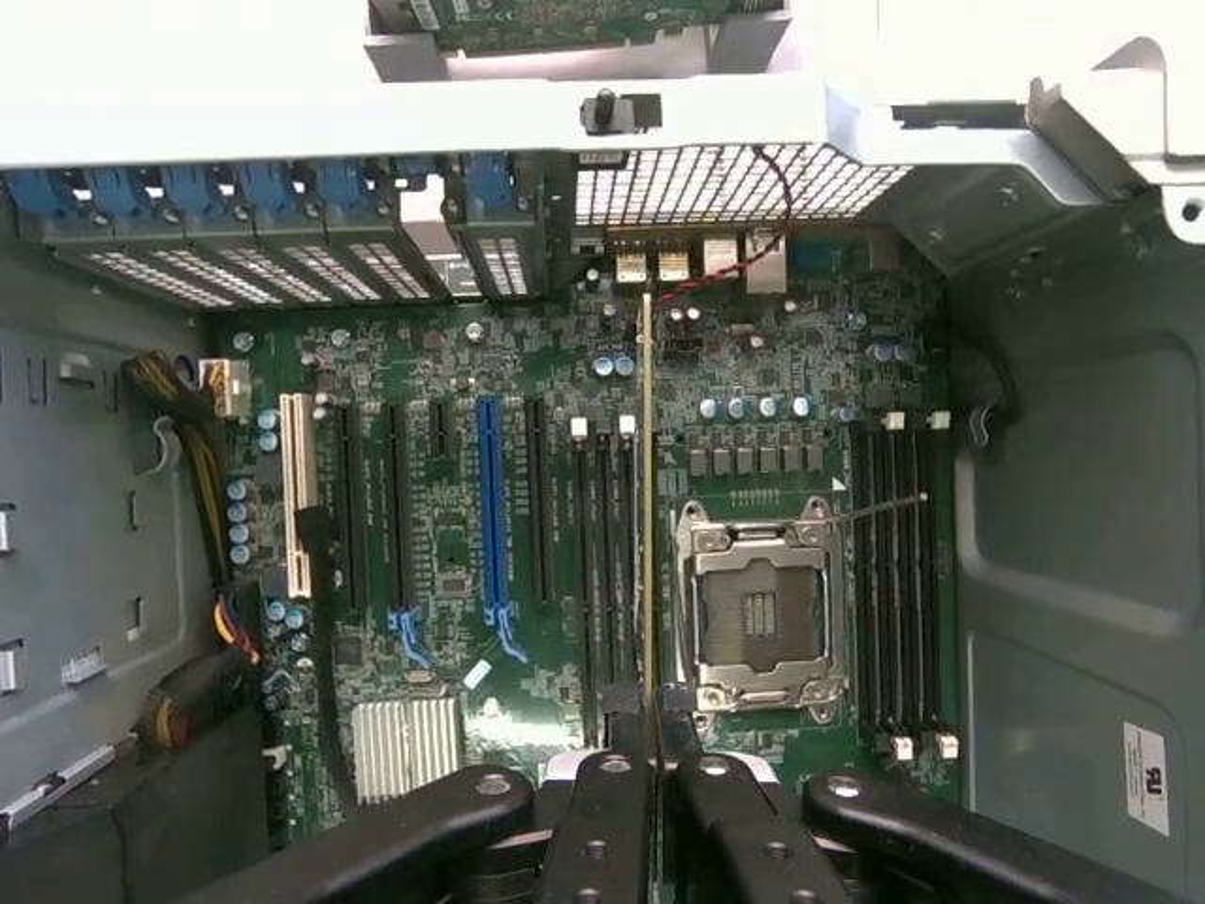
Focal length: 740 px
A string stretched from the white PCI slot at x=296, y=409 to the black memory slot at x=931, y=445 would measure 27.7 cm.
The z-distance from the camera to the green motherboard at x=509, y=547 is 32.8 cm.
